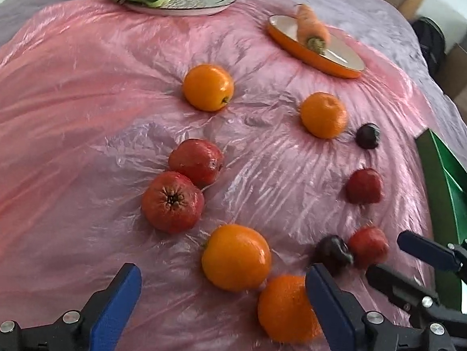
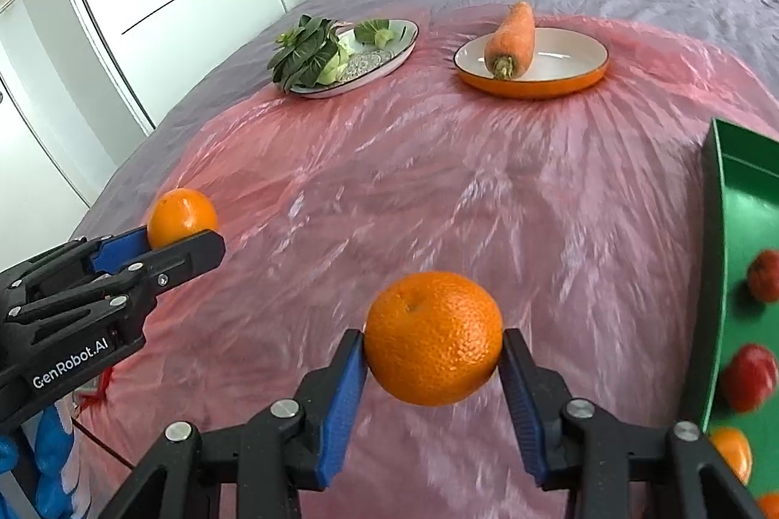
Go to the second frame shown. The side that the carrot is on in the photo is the right.
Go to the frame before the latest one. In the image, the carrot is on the right.
